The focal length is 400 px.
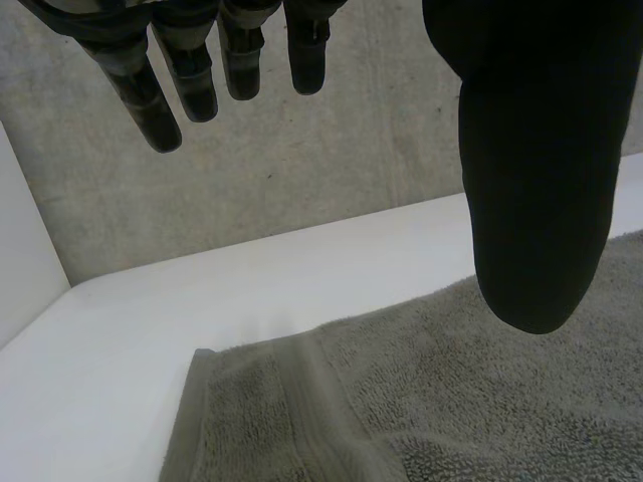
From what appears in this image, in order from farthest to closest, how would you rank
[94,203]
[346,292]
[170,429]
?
1. [94,203]
2. [346,292]
3. [170,429]

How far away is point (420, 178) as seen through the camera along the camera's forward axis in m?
0.70

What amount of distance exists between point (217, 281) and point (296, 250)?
124 mm

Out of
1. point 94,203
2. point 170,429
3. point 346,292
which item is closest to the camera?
point 170,429

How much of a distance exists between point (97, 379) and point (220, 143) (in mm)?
396

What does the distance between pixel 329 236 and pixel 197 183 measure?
0.758ft

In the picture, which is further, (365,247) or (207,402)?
(365,247)

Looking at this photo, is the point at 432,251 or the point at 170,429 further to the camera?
the point at 432,251

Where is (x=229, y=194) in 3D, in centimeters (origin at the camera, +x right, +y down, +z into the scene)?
(-15.3, -8.3, 65.2)

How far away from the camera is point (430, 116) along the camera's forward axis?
0.68m

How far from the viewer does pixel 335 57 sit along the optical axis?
0.62m

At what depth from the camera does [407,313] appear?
364mm

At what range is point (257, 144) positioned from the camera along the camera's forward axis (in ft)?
2.09

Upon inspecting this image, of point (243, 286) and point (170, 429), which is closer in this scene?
point (170, 429)

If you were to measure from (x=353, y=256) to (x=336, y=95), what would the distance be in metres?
0.28

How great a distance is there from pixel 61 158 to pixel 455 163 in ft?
2.12

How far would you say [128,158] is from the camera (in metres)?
0.61

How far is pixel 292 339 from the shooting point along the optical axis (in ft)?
1.17

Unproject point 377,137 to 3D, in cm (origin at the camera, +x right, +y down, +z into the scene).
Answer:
(9.3, -18.2, 66.9)

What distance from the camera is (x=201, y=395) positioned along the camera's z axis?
0.31 m

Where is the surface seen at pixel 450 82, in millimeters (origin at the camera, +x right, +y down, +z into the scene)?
(217, -274, 665)

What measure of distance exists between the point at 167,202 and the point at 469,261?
469 millimetres

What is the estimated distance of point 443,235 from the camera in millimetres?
525
